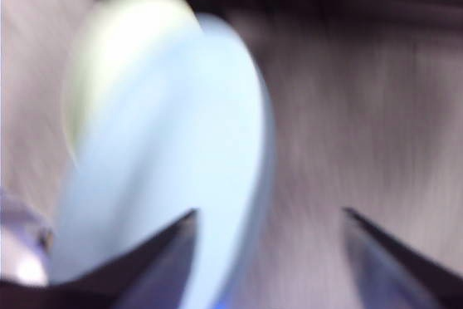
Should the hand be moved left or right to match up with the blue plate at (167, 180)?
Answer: I'm going with left.
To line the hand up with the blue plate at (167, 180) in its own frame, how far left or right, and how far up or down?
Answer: Go 7.0 cm to the left and 4.1 cm down.
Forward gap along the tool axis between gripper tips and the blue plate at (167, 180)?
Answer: Close to 11.1 cm.
